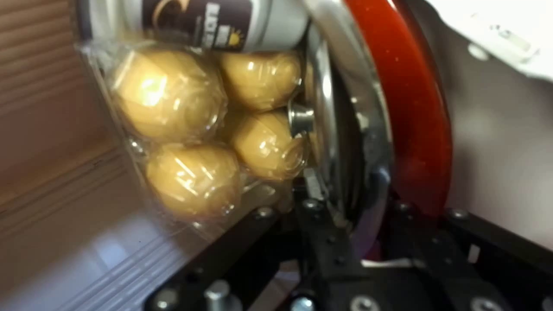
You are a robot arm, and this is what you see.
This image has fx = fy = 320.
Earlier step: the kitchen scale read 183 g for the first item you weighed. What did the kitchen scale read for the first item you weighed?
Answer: 183 g
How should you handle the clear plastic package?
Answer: Grip it gently and keep it level so the round items inside aren't crushed or spilled.
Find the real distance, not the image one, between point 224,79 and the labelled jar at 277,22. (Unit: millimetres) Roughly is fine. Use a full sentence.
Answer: A string stretched from point 224,79 to the labelled jar at 277,22 would measure 36mm.
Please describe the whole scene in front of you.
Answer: A clear plastic package of round, yellowish-tan items sits beside a container with a dark label. Next to them are a shiny metal lid seen edge-on and a glossy red rounded object. The black parts of my gripper are at the bottom of the view, and there is a brown, lined surface on the left.
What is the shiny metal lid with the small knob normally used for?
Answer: It is normally used to cover a pot or pan.
